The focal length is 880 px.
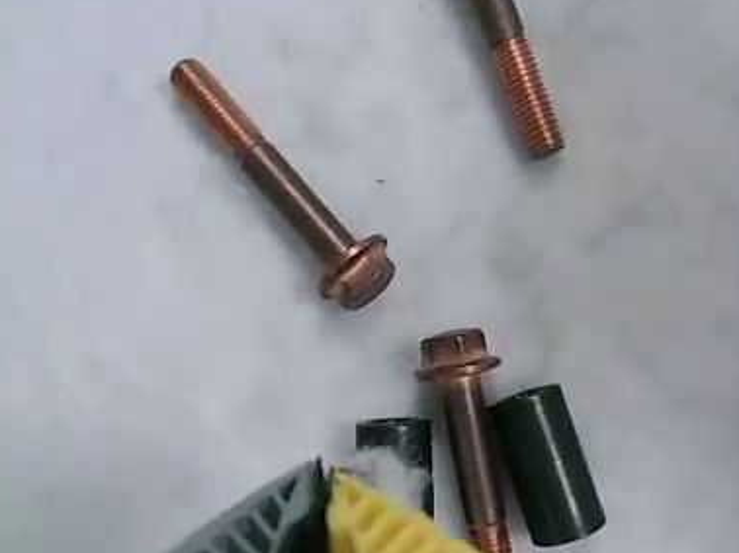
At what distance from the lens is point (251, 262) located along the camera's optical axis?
0.748 ft

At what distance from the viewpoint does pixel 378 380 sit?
0.219 meters

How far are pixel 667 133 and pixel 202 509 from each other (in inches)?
5.83

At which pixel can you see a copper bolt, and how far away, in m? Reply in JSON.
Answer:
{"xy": [466, 454], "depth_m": 0.204}

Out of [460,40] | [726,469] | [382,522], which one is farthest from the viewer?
[460,40]

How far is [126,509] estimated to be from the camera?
22.7 cm

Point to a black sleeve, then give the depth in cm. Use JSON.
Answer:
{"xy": [399, 448], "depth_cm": 20.2}

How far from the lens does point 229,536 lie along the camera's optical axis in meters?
0.109

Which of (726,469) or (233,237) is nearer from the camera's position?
(726,469)

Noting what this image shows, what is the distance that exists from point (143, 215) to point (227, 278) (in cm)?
2.8

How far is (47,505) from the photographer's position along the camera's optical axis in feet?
0.755

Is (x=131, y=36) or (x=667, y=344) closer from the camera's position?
(x=667, y=344)

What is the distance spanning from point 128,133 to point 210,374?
6.7 cm

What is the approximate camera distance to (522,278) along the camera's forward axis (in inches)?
8.51

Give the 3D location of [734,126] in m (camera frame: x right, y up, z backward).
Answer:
(0.086, 0.035, -0.212)

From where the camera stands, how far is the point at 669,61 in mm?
216

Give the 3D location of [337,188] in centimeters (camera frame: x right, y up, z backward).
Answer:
(-0.8, 2.2, -22.6)

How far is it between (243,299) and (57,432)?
0.200 ft

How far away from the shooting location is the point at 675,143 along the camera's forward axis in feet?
0.701
